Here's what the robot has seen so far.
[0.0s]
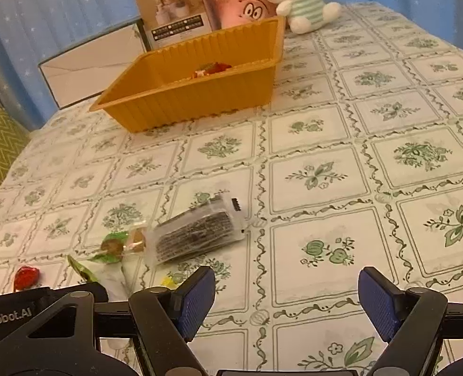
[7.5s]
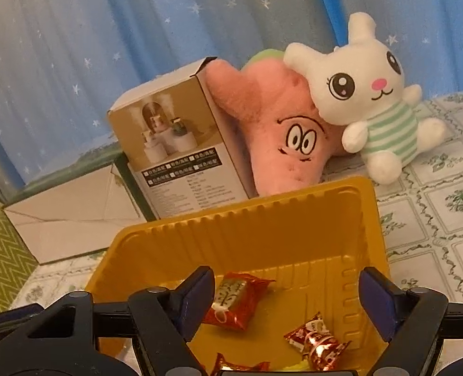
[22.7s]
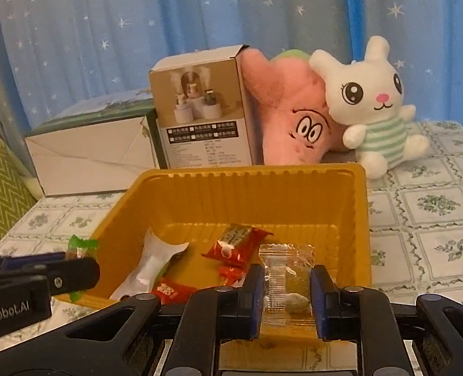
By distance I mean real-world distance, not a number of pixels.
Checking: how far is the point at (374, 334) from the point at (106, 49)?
Roughly 99.3 cm
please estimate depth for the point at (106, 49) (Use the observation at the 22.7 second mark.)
Roughly 88.6 cm
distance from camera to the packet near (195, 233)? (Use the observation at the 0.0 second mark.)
Roughly 27.9 cm
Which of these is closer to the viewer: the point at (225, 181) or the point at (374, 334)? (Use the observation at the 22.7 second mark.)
The point at (374, 334)
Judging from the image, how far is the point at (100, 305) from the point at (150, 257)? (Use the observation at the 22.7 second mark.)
Roughly 10.9 cm
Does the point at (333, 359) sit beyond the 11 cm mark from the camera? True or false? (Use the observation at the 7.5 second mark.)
True
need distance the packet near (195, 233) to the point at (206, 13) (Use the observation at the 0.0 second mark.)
Roughly 54.0 cm
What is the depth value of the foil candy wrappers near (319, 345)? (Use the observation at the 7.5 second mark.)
Roughly 22.8 cm
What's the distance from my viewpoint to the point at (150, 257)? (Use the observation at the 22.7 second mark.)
Roughly 37.3 cm
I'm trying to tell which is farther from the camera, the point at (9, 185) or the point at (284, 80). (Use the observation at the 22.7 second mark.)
The point at (9, 185)
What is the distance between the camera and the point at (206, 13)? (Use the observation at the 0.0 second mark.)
Roughly 65.6 cm
